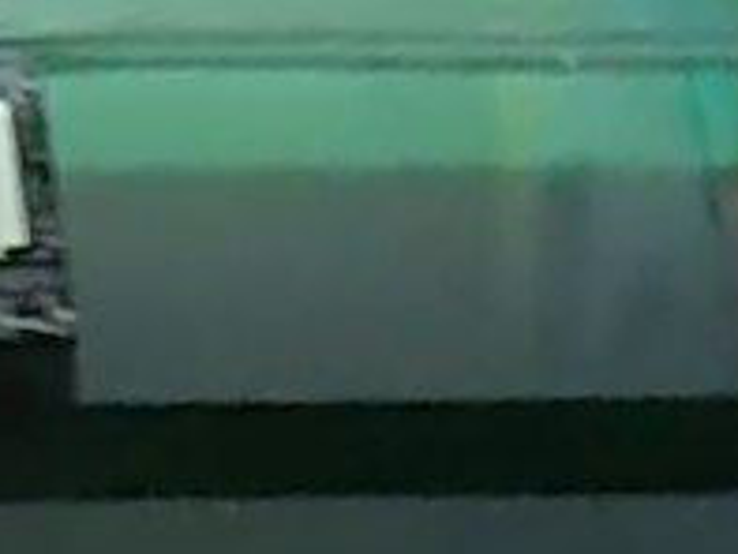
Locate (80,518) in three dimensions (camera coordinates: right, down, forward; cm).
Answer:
(-8.9, 7.5, 67.7)

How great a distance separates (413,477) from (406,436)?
0.050 feet

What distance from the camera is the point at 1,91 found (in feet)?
2.907

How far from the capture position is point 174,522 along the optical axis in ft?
2.228

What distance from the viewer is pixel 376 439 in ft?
2.606

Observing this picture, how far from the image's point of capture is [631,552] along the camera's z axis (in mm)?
685

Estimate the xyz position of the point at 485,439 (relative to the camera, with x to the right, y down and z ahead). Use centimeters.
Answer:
(4.1, 5.8, 79.3)

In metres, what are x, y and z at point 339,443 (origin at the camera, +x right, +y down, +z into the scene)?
(-0.011, 0.059, 0.790)

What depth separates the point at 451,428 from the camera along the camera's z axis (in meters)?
0.795

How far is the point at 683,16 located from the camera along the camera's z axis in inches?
57.94

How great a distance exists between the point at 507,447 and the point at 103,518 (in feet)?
0.575

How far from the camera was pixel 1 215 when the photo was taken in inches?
31.57

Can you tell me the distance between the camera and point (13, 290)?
753mm

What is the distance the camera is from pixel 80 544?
0.677 metres
